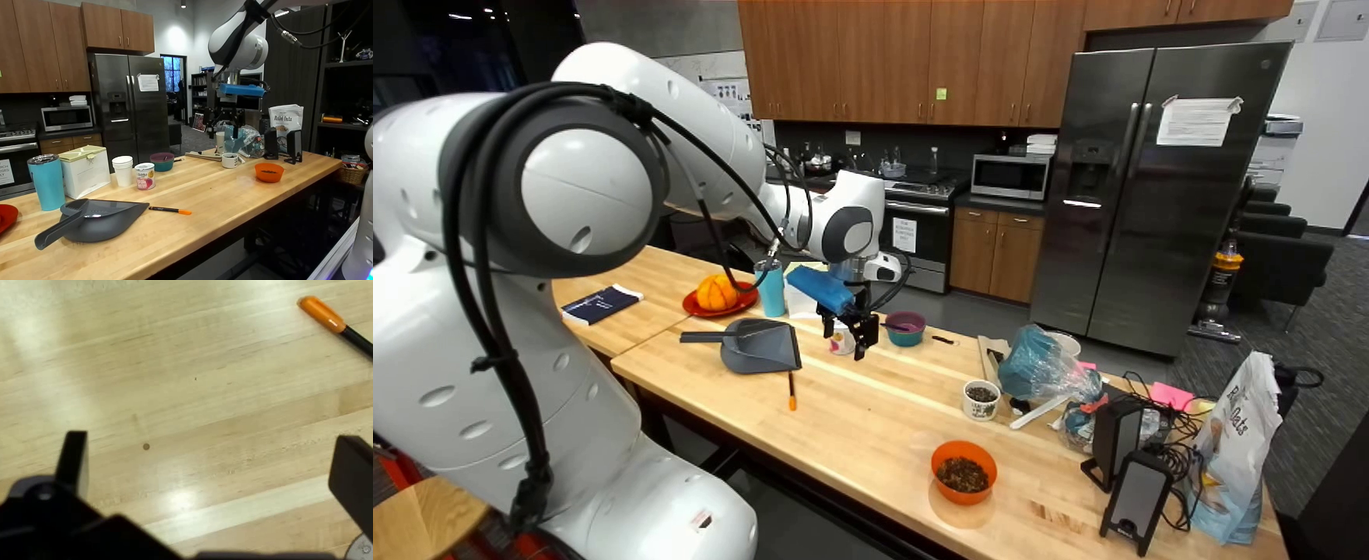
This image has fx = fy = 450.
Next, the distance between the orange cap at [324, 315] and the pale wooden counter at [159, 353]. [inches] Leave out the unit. 5.5
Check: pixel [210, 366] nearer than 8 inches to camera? nope
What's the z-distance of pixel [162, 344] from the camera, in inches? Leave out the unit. 14.4
